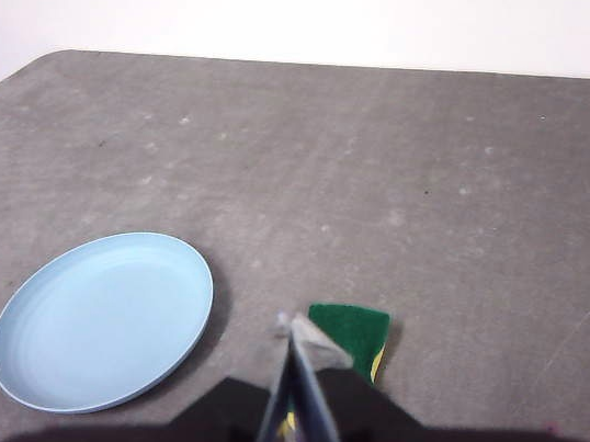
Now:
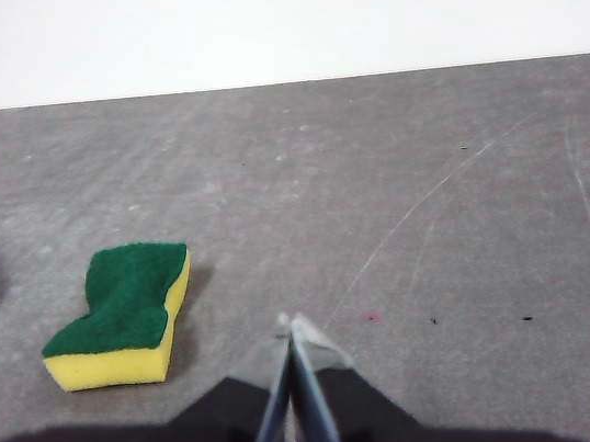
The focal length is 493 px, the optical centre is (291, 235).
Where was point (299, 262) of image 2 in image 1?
[484, 341]
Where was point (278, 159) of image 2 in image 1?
[462, 193]
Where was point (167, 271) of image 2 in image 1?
[374, 341]
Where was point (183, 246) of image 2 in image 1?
[386, 316]
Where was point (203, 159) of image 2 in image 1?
[386, 176]
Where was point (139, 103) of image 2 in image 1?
[317, 75]
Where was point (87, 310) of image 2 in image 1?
hidden
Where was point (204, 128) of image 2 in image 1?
[385, 129]
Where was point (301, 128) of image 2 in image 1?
[486, 150]
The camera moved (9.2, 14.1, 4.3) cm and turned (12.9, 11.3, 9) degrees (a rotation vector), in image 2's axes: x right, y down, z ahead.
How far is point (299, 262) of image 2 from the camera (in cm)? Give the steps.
Match in image 1: (484, 341)
Lens distortion: small
With the camera's turn undone = (484, 341) rotated by (-12.9, -11.3, -9) degrees = (411, 429)
Shift in y = 429 − 262 = 167 px
Pixels from centre = 429 − 235 = 194 px
Depth = (focal length × move down − pixels from centre × move ahead) ÷ shift = (493 × 14.1 − 194 × 4.3) ÷ 167 = (6951.3 − 834.2) ÷ 167 = 6117.1 ÷ 167 = 36.6 cm
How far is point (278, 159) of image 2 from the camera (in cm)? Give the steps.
Match in image 1: (462, 193)
Lens distortion: small
With the camera's turn undone = (462, 193) rotated by (-12.9, -11.3, -9) degrees = (359, 286)
Shift in y = 286 − 159 = 127 px
Pixels from centre = 286 − 235 = 51 px
Depth = (focal length × move down − pixels from centre × move ahead) ÷ shift = (493 × 14.1 − 51 × 4.3) ÷ 127 = (6951.3 − 219.3) ÷ 127 = 6732 ÷ 127 = 53.0 cm
